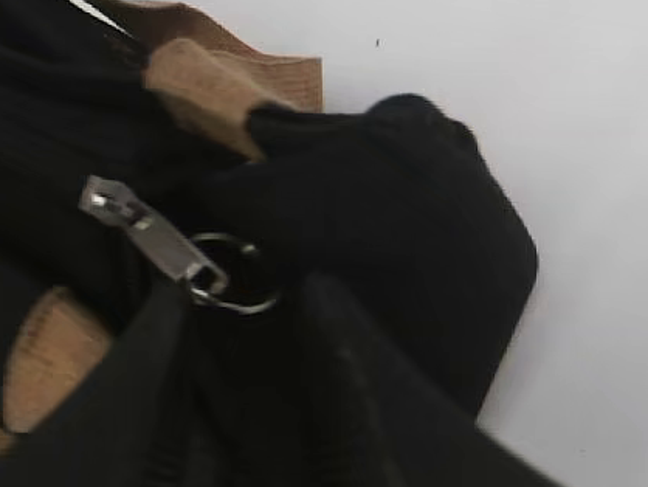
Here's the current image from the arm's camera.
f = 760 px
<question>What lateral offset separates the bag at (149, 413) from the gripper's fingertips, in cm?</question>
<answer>1.1 centimetres to the left</answer>
